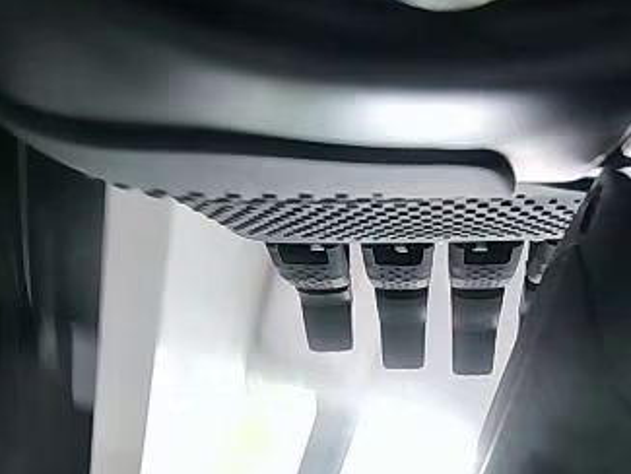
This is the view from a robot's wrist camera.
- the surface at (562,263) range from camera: 6.3 centimeters
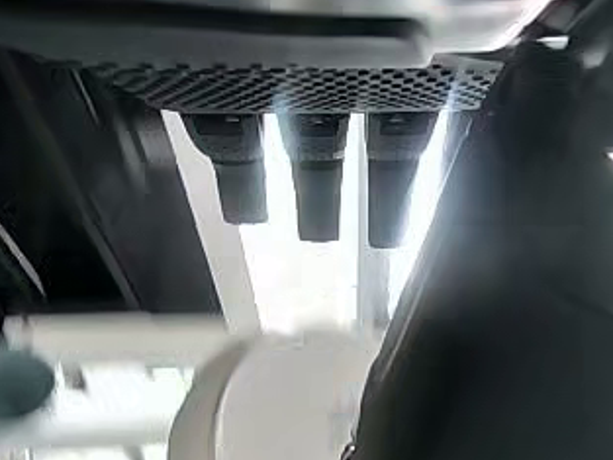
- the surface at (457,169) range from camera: 6.6 centimeters
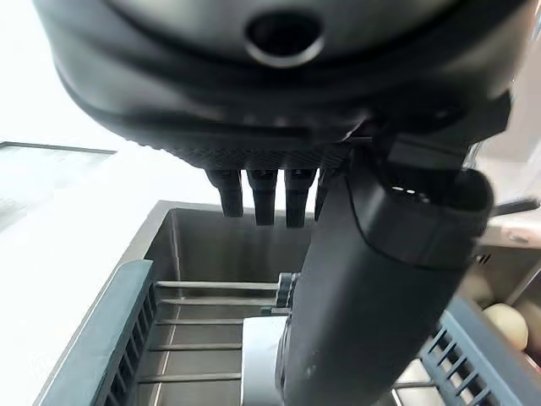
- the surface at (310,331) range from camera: 7.9 centimeters
